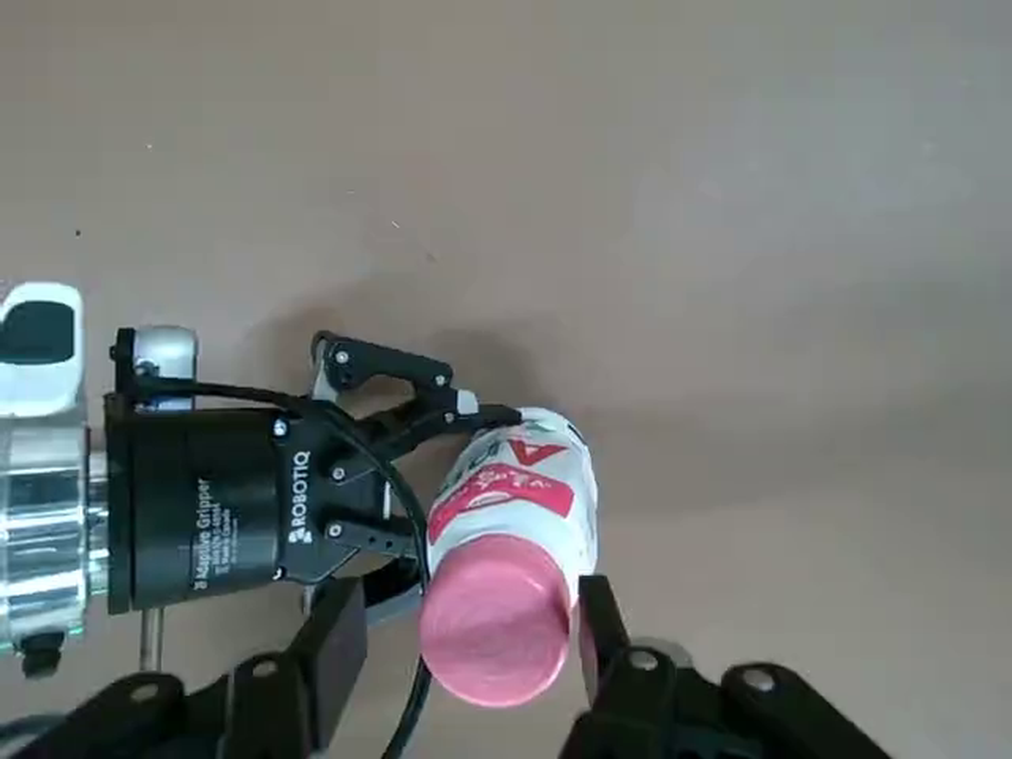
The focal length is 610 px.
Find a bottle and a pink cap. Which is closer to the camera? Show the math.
Bottle: pixel (514, 509), depth: about 16.5 cm
Pink cap: pixel (497, 600), depth: about 13.8 cm
Compare the depths: 13.8 < 16.5
Closer: pink cap
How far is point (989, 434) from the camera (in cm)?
32.7
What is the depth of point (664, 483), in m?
0.344
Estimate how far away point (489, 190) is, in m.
0.335
